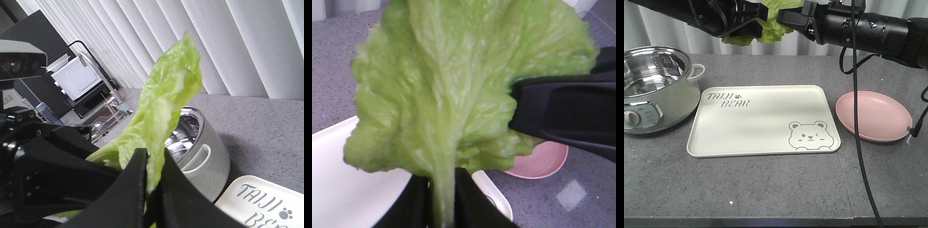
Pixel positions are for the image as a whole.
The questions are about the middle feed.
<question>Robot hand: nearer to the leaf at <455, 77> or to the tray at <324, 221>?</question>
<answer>the leaf</answer>
